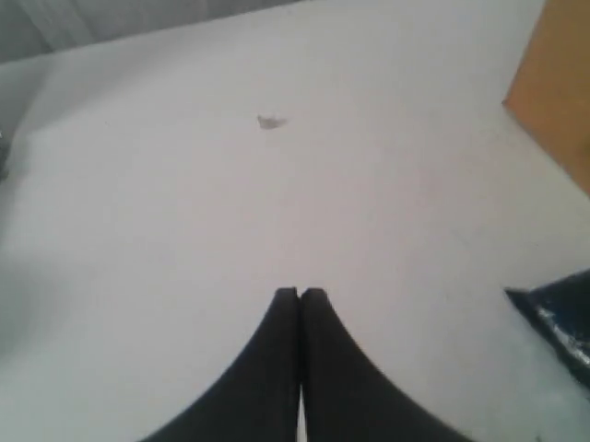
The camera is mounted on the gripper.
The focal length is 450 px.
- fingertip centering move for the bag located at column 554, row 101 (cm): 17.6 to the right / 2.5 up
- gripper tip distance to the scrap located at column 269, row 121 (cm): 32.9
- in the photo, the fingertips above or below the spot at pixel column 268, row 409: above
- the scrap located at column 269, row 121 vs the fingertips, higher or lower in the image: higher
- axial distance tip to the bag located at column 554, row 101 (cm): 21.6
